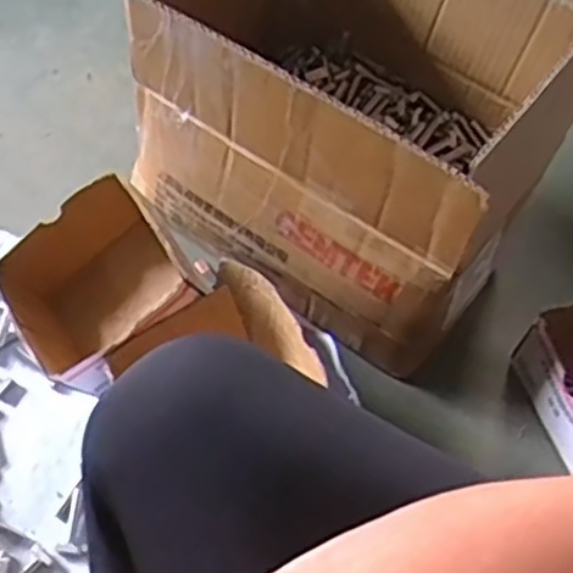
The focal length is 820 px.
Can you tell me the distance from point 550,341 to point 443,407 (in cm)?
11.5

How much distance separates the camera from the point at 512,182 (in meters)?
0.813

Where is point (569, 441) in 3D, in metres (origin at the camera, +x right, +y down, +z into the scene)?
(0.249, 0.138, 0.745)

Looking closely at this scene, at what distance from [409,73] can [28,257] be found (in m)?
0.413

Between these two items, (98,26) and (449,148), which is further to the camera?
(98,26)

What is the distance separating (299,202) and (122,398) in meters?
0.364

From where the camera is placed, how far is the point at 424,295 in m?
0.691

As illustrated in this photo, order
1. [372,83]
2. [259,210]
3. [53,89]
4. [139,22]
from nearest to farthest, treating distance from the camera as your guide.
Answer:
[139,22], [259,210], [372,83], [53,89]

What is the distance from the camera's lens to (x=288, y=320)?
675 mm

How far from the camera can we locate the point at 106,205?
714 mm

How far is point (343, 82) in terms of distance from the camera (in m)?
0.821

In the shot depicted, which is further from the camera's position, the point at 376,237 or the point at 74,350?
the point at 74,350

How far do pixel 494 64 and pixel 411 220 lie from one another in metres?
0.209

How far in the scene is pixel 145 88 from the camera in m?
0.733

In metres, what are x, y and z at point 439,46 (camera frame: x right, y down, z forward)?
(0.141, -0.222, 0.786)

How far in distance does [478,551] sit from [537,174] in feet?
1.894

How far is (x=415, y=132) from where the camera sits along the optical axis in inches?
32.68

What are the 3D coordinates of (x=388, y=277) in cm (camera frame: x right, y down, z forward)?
(8.5, -0.7, 69.8)

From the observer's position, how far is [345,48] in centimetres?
85.2

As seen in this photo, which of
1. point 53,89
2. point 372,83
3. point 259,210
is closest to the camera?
point 259,210

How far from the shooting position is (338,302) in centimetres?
75.8

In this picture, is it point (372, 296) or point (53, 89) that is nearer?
point (372, 296)

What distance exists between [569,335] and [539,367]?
0.136 ft
